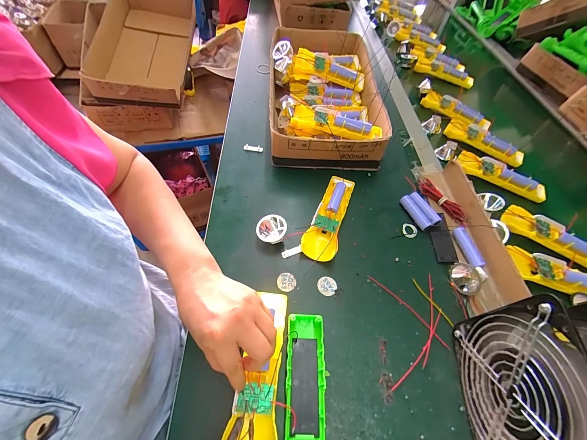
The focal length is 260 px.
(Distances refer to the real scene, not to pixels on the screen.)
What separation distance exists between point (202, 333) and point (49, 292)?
0.11 metres

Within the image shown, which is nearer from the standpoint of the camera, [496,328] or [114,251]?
[114,251]

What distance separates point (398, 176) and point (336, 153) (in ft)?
0.44

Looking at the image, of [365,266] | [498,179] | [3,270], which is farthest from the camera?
[498,179]

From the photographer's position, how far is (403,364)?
0.31 meters

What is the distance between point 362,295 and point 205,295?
0.701 feet

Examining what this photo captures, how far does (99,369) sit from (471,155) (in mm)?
640

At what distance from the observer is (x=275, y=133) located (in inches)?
16.34

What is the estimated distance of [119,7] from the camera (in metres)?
0.79

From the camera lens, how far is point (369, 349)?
32.2cm

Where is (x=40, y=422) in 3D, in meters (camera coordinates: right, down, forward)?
(-0.147, 0.118, 0.150)

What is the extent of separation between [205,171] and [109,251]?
0.95 meters

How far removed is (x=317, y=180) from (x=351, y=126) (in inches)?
4.30

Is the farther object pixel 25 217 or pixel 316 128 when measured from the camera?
pixel 316 128

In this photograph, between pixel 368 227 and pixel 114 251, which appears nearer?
pixel 114 251

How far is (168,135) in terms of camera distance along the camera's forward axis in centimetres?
77.5

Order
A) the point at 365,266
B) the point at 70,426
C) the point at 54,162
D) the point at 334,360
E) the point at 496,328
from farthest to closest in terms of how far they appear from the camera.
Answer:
the point at 365,266 → the point at 334,360 → the point at 496,328 → the point at 54,162 → the point at 70,426

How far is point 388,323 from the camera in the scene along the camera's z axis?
339 millimetres

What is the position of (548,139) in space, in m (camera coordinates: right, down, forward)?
(0.677, -0.214, 0.686)

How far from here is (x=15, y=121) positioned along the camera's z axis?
165 mm

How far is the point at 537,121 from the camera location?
0.85 m

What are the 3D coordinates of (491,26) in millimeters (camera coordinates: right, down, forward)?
(735, -718, 960)

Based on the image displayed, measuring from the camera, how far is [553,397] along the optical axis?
0.21 meters
